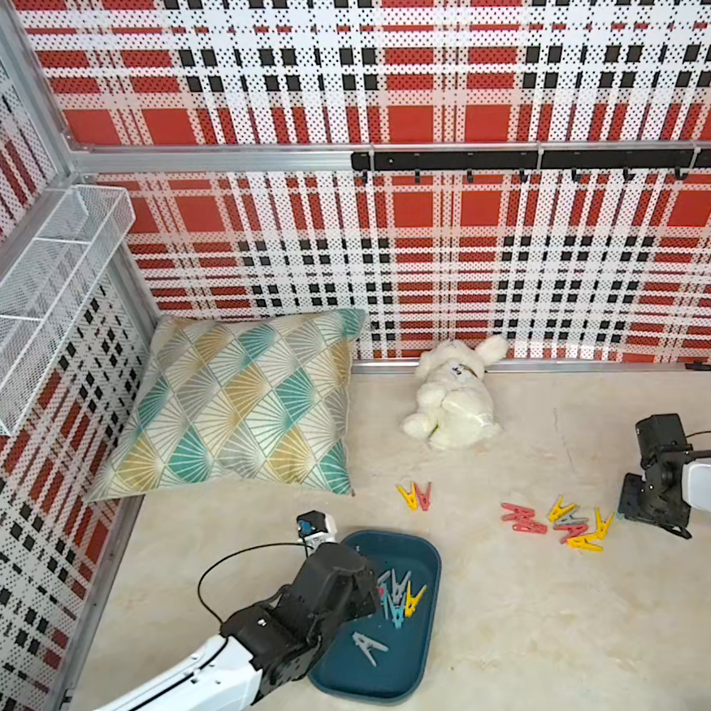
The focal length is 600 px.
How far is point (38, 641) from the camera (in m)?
0.858
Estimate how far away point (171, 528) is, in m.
1.002
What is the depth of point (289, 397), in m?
0.972
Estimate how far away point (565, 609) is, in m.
0.905
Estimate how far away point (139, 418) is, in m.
0.975
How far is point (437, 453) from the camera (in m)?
1.092
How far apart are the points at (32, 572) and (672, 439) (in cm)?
91.7
